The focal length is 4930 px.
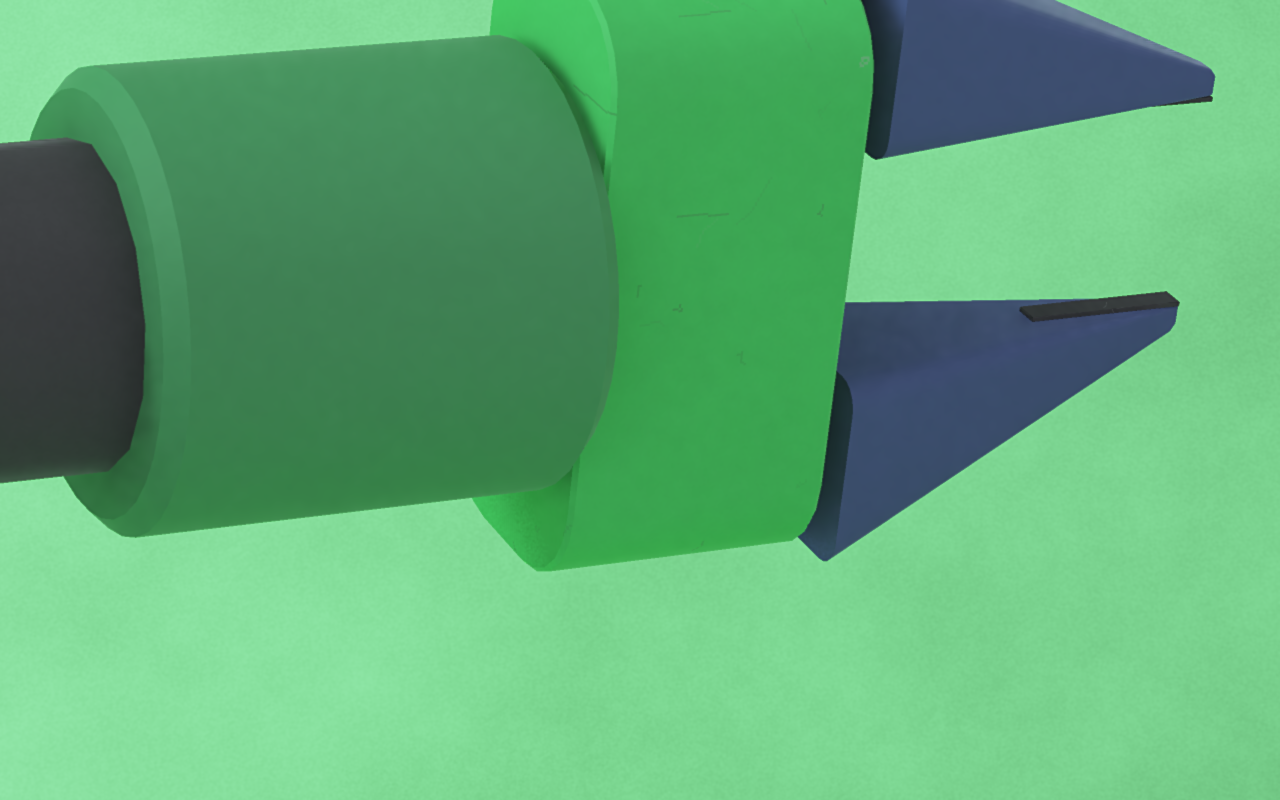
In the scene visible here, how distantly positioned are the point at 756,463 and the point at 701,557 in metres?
0.121

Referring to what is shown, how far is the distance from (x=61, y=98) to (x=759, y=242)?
105mm

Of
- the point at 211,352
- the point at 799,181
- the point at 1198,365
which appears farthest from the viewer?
the point at 1198,365

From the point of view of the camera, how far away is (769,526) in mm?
760

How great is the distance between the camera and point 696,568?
0.870 meters

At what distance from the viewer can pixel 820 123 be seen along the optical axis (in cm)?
73.0

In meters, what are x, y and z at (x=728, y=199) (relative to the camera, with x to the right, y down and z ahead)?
(0.013, -0.030, 0.728)

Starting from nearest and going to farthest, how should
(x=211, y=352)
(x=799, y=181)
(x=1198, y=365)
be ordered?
(x=211, y=352) → (x=799, y=181) → (x=1198, y=365)

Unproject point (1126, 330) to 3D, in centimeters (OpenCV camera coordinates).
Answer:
(7.8, -1.1, 79.5)

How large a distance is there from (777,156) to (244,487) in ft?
0.309

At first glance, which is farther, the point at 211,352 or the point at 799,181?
the point at 799,181

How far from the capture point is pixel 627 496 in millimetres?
744

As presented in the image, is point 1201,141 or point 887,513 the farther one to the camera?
point 1201,141

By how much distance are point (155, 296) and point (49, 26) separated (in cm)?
24.1

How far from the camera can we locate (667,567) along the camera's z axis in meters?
0.871

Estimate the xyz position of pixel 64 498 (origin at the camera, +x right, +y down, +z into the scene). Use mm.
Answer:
(-102, 18, 879)

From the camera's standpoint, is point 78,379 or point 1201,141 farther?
point 1201,141

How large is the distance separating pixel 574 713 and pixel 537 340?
162mm

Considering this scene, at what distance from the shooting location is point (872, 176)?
903 millimetres

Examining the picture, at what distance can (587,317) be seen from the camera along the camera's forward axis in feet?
2.337

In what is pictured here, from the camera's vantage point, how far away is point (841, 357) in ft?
2.524

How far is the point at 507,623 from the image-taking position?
34.12 inches

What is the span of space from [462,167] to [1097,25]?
4.64 inches
